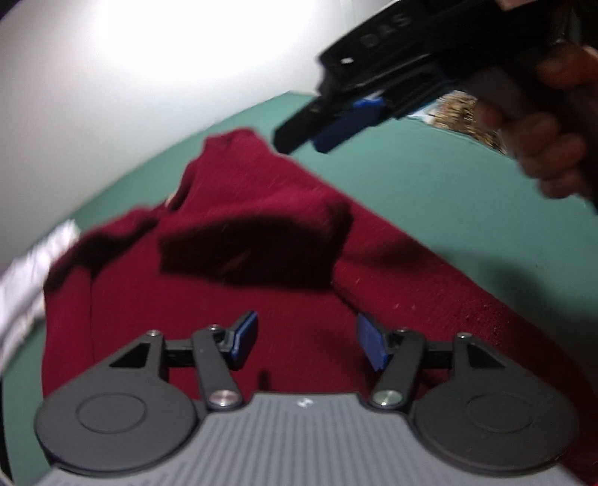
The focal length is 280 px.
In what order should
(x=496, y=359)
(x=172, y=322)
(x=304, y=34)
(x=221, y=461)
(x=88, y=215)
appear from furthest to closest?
(x=304, y=34), (x=88, y=215), (x=172, y=322), (x=496, y=359), (x=221, y=461)

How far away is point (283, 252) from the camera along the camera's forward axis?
204 millimetres

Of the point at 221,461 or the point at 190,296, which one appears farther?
the point at 190,296

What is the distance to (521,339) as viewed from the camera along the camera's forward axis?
132 mm

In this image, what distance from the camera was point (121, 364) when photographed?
0.072 m

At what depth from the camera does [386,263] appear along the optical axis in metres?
0.191

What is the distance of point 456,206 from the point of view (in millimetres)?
236

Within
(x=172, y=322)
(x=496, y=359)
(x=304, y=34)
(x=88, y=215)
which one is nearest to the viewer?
(x=496, y=359)

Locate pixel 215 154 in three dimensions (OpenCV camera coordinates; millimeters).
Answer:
(-123, -131, 357)

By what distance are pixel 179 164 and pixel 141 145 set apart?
19.4 centimetres

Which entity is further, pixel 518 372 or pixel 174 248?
pixel 174 248

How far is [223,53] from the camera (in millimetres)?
522

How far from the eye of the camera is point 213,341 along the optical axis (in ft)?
0.308

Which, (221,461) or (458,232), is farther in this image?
(458,232)

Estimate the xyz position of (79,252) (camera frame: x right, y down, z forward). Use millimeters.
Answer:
(-279, 4, 262)

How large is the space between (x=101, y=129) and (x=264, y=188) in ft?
1.538

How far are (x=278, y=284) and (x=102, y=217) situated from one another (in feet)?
1.158

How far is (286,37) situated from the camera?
0.589 m

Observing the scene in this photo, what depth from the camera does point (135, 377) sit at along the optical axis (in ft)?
0.203

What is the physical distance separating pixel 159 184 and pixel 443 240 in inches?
16.00

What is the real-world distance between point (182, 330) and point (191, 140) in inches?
17.89

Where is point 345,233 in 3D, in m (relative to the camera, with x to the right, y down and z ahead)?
(0.031, -0.012, 0.215)

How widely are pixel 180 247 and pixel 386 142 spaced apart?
11.14 inches
